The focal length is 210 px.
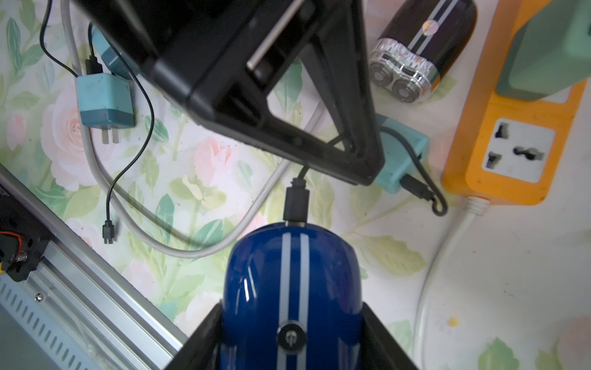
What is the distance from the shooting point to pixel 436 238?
6.79 inches

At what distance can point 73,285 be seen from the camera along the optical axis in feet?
0.776

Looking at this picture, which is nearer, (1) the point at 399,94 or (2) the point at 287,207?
(2) the point at 287,207

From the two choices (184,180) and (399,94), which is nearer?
(399,94)

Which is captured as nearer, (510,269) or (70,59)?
(510,269)

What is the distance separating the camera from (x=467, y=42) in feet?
0.501

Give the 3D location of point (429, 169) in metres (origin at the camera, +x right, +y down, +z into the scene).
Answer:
(0.116, -0.018, 0.173)

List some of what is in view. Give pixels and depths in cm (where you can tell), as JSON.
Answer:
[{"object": "green adapter", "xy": [550, 54]}, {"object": "orange power strip", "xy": [512, 153], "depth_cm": 13.6}, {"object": "black plug", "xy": [296, 204]}, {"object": "blue electric shaver", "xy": [289, 288], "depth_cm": 6.6}, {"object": "black shaver", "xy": [418, 54], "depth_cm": 14.5}]

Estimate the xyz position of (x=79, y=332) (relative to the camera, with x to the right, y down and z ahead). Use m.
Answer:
(-0.238, 0.147, 0.234)

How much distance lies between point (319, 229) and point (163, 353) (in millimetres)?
248

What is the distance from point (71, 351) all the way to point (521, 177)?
0.453 m

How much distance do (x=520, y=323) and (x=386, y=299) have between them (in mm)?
101

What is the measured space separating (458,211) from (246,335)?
0.611ft

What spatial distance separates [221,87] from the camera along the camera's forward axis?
0.053 m

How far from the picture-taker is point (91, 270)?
234 millimetres

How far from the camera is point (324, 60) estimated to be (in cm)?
7.8

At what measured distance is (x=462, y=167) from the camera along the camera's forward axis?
0.147m

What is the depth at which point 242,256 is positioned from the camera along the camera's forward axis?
7.2cm
